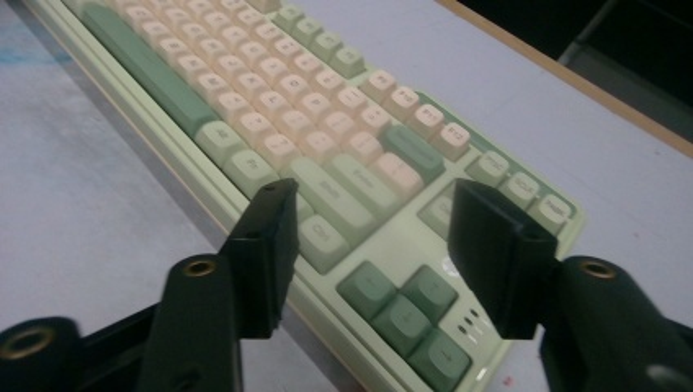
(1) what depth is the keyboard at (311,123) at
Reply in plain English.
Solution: The keyboard at (311,123) sits 0.190 m from the camera.
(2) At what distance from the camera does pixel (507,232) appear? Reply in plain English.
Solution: In camera coordinates, pixel (507,232) has a depth of 0.076 m.
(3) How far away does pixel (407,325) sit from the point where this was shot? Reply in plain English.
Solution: Along the camera's viewing axis, pixel (407,325) is 0.134 m out.
